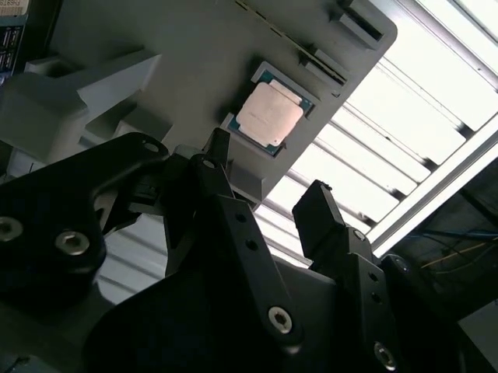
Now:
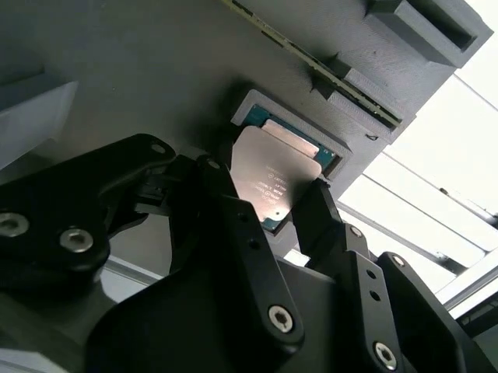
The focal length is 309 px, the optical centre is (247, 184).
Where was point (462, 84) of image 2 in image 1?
[391, 64]
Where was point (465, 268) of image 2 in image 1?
[405, 196]
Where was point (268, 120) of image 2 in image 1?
[273, 80]
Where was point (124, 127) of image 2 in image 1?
[185, 83]
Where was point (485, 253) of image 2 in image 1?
[417, 184]
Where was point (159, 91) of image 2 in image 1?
[209, 61]
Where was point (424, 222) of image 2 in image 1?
[374, 159]
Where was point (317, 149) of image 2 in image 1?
[300, 99]
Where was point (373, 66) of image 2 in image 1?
[334, 50]
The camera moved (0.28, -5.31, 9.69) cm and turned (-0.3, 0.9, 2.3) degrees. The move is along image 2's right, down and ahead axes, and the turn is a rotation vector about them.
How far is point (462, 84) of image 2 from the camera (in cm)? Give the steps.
Same point in image 1: (391, 64)
Lens distortion: small
Corrected for the turn = (391, 64) rotated by (0.3, -0.9, -2.3) degrees = (381, 57)
Shift in x = 381 - 462 = -81 px
Pixels from centre = 381 - 247 = 134 px
Depth = (focal length · move right - pixels from centre · move ahead) / shift = (309 · 0.28 - 134 · 9.69) / (-81) = (86.52 - 1298.46) / (-81) = -1211.94 / (-81) = 15.0 cm
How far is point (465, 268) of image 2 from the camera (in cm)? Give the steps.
Same point in image 1: (405, 196)
Lens distortion: small
Corrected for the turn = (405, 196) rotated by (0.3, -0.9, -2.3) degrees = (399, 188)
Shift in y = 188 - 268 = -80 px
Pixels from centre = 188 - 184 = 4 px
Depth = (focal length · move down - pixels from centre · move ahead) / shift = (309 · (-5.31) - 4 · 9.69) / (-80) = (-1640.79 - 38.76) / (-80) = -1679.55 / (-80) = 21.0 cm
